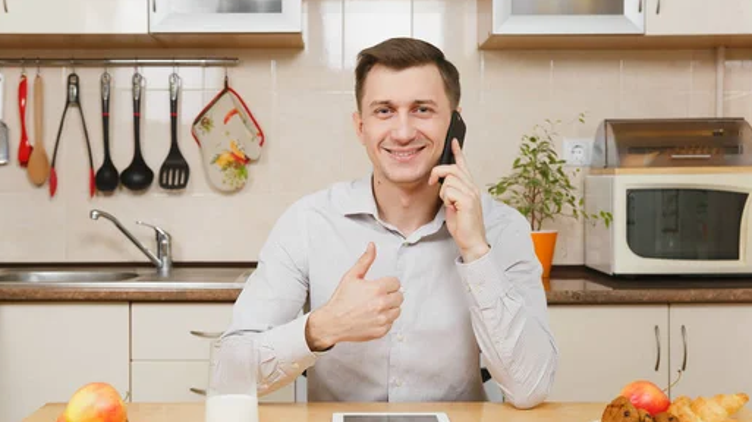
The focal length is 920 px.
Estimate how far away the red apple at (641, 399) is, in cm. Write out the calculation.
Edges: (628, 383), (665, 412)
Physical size ≈ 6.6 cm
Size in the image = √((665 − 628)² + (412 − 383)²) = 47 px
Distance from the camera = focal length × physical size / size in the image = 920 × 6.6 / 47 = 129.2 cm
